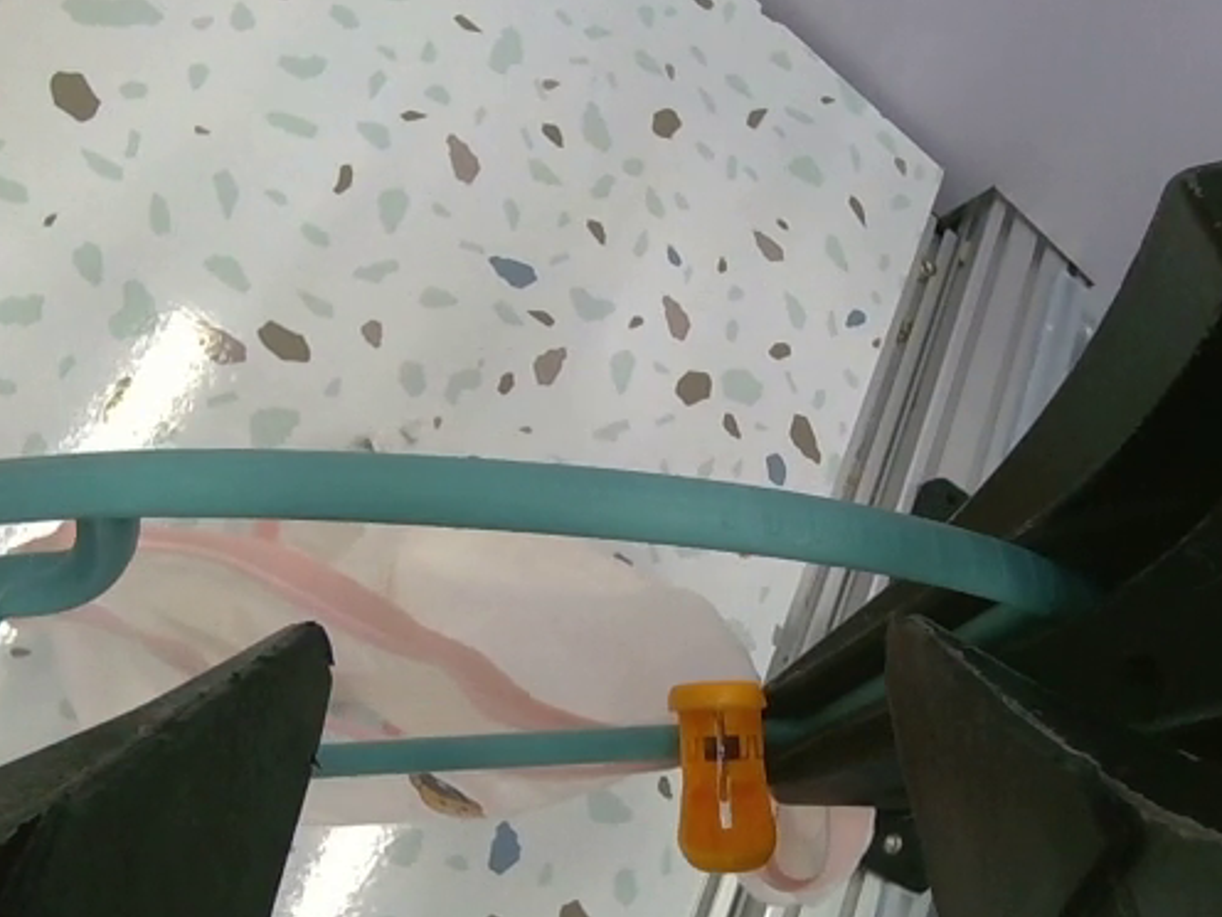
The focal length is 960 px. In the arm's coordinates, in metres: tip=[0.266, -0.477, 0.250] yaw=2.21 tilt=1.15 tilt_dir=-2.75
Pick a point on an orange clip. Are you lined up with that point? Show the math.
Orange clip: at (728, 807)
Spot straight below the gripper: (327, 681)
Offset right in the picture ≈ 0.024 m
Offset up in the picture ≈ -0.026 m
Picture right, in the arm's axes = (cos(yaw), sin(yaw)) = (cos(2.21), sin(2.21)) = (-0.597, 0.803)
Picture up, in the arm's axes = (-sin(yaw), cos(yaw)) = (-0.803, -0.597)
Move = offset right × picture right + offset up × picture up = 0.024 × (-0.597, 0.803) + (-0.026) × (-0.803, -0.597) = (0.007, 0.035) m
Goal = tip + move = (0.266, -0.477) + (0.007, 0.035) = (0.273, -0.442) m
Length of the move = √(0.007² + 0.035²) = 0.036 m
Lined up (within 0.02 m)? 0.036 ≥ 0.02, so no
